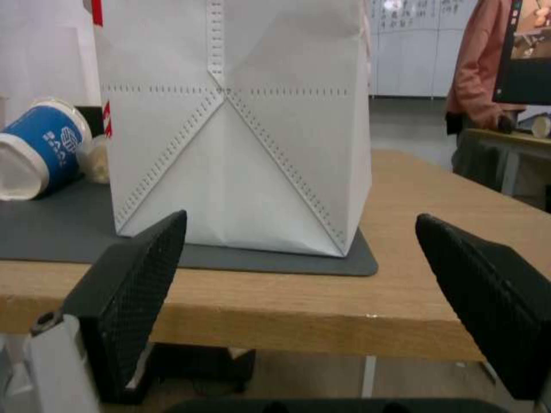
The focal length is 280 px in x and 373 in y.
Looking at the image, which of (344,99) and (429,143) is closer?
(344,99)

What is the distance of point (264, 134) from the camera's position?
0.206 metres

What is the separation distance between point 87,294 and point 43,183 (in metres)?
0.349

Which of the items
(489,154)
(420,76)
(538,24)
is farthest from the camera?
(420,76)

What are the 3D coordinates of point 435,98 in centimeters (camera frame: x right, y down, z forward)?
(135.7, -70.2, 239.7)

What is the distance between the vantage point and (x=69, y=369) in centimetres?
5.9

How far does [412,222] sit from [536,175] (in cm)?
123.9

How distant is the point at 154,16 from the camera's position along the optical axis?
0.202 meters

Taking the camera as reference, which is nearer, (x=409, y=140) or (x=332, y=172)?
(x=332, y=172)

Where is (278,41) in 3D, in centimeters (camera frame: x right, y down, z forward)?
(0.1, -8.5, 19.0)

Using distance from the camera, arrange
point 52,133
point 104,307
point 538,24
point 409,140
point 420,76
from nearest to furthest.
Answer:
point 104,307 < point 52,133 < point 538,24 < point 420,76 < point 409,140

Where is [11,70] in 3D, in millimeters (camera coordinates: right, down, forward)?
(-763, -293, 790)

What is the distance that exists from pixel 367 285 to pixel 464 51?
167.6 centimetres

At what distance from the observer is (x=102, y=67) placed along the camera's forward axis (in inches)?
8.39

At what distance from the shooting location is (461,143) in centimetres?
152.2

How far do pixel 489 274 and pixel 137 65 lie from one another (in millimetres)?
232

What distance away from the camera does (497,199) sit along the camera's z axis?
1.126ft

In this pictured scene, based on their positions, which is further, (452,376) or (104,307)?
(452,376)

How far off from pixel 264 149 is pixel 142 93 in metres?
0.101

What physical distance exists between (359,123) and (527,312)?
0.145 metres

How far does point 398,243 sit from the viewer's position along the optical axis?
22.8 cm

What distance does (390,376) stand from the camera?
1146 millimetres

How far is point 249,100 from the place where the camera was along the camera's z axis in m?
0.203
